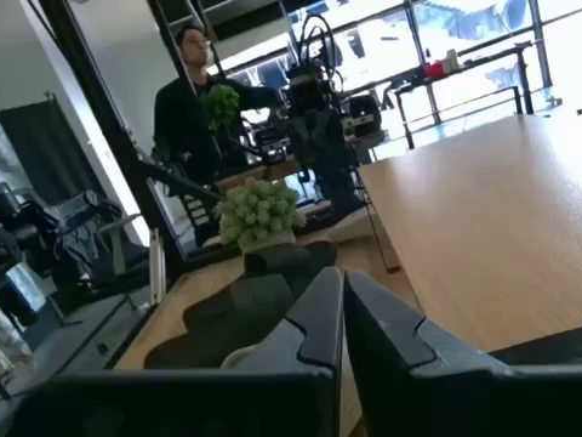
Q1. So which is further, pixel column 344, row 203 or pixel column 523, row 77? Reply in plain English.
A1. Of pixel column 344, row 203 and pixel column 523, row 77, the camera is farther from pixel column 523, row 77.

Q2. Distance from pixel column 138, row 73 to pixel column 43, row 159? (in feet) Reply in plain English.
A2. The estimated distance from pixel column 138, row 73 to pixel column 43, row 159 is 2.6 ft.

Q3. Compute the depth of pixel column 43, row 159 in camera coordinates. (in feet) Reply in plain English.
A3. The picture puts pixel column 43, row 159 at a depth of 7.1 ft.

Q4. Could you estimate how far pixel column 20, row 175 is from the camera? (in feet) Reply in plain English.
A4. The camera is separated from pixel column 20, row 175 by 7.0 ft.

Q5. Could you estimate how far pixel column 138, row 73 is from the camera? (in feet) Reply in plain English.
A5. Pixel column 138, row 73 appears at a camera distance of 8.4 ft.

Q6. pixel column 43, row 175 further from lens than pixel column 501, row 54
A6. no

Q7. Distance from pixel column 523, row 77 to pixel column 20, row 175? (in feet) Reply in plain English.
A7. From pixel column 20, row 175 to pixel column 523, row 77 it is 13.2 ft.

